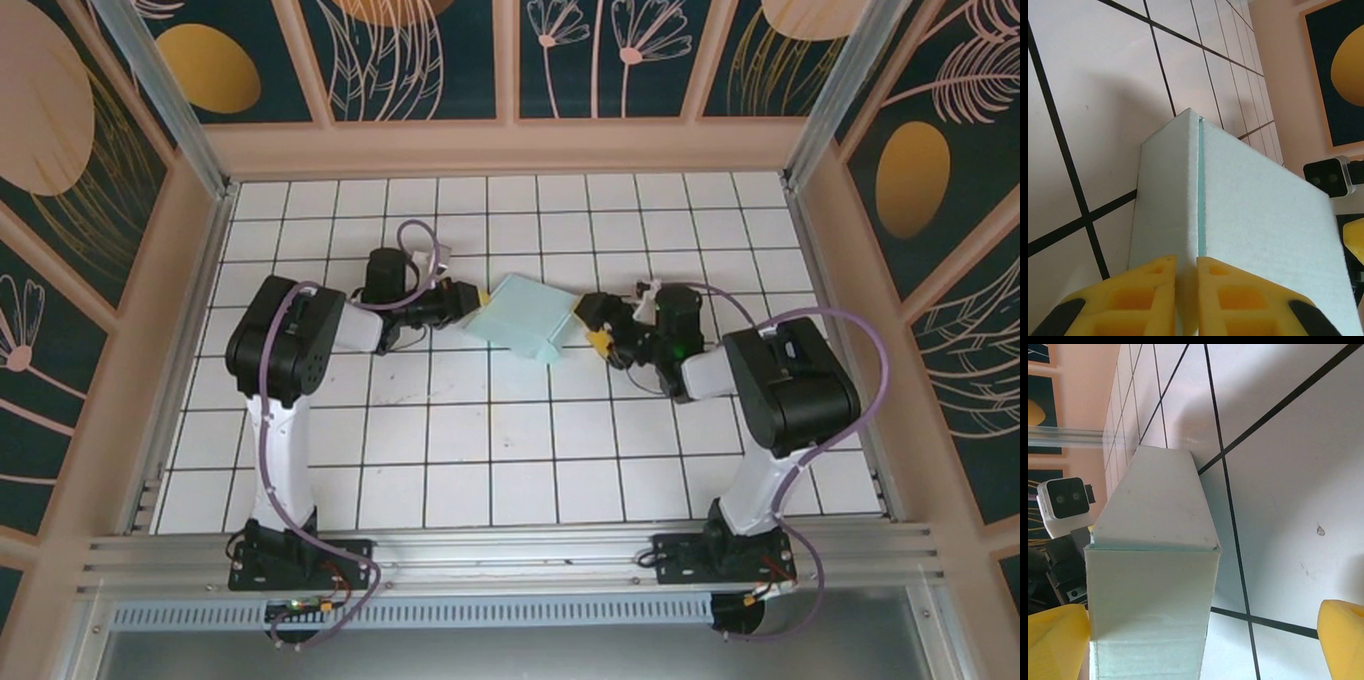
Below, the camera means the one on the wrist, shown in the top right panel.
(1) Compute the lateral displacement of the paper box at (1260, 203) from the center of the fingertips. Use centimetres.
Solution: right by 4.0 cm
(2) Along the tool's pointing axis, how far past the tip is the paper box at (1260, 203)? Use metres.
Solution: 0.056 m
